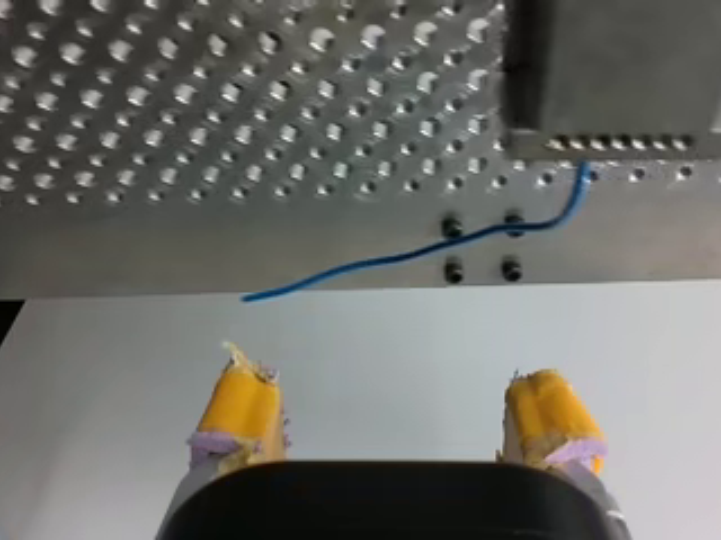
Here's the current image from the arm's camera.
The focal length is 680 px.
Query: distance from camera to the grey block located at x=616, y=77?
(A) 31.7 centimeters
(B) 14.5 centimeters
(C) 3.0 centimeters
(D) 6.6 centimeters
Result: (B)
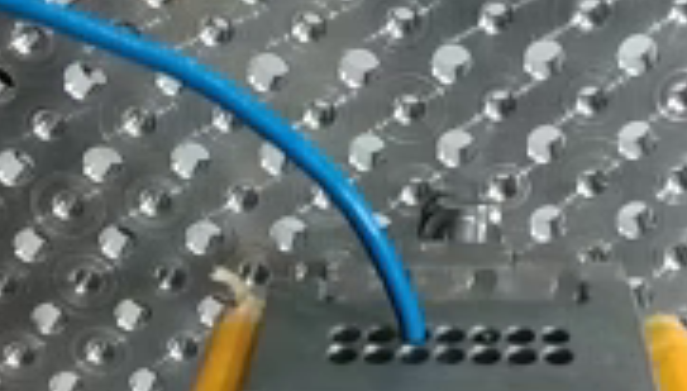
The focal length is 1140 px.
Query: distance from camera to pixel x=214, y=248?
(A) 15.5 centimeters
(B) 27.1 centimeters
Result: (B)
